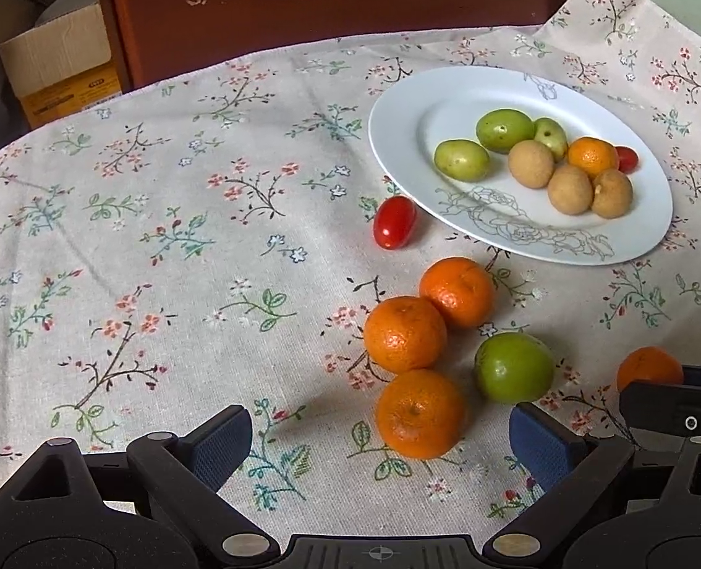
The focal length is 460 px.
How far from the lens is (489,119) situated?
0.863ft

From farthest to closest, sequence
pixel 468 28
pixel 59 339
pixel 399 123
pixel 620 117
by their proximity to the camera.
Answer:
pixel 468 28 → pixel 620 117 → pixel 399 123 → pixel 59 339

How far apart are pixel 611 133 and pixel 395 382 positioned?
0.268 m

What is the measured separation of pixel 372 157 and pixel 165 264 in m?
0.139

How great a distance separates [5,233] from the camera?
0.775 feet

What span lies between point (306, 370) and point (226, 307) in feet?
0.165

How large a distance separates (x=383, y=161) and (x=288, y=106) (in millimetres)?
104

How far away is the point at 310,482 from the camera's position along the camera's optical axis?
16.1 centimetres

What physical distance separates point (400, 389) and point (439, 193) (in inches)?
4.79

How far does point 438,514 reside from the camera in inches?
6.00

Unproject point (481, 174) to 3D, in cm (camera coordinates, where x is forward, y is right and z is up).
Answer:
(25.1, 7.4, 6.3)

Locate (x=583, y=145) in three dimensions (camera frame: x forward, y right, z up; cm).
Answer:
(24.7, 14.0, 8.6)

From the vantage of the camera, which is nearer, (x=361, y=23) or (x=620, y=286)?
(x=620, y=286)

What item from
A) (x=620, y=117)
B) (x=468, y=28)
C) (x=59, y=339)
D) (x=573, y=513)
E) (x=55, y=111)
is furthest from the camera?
(x=55, y=111)

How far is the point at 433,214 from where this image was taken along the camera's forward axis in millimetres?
227

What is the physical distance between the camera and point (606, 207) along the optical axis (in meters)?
0.234

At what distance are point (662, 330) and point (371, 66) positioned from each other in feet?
0.913

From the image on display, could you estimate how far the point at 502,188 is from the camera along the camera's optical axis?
0.257 m

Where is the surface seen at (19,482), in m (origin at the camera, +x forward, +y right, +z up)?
(0.068, -0.067, -0.038)

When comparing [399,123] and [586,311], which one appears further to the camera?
[399,123]

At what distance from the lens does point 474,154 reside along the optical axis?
9.61 inches

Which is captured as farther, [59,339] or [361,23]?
[361,23]

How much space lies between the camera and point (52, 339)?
0.195 metres
